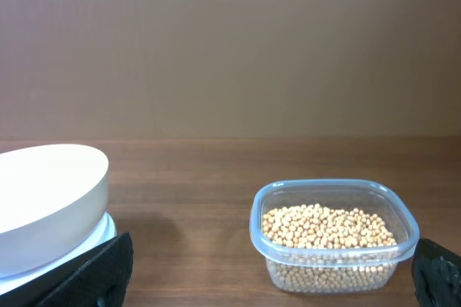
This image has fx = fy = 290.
How far must the arm move sideways so the gripper is aligned with the beans near (330, 228) in centimetres? Positive means right. 5.8
how far sideways is the bowl near (43, 199) from the tool tip
(Unit: centimetres) Positive means right. -28.2
After going 7.4 cm forward, am I still short of the beans near (330, 228)? Yes.
After a 30 cm push forward along its pointing axis, is the end effector still shy of the bowl near (43, 199)? No.
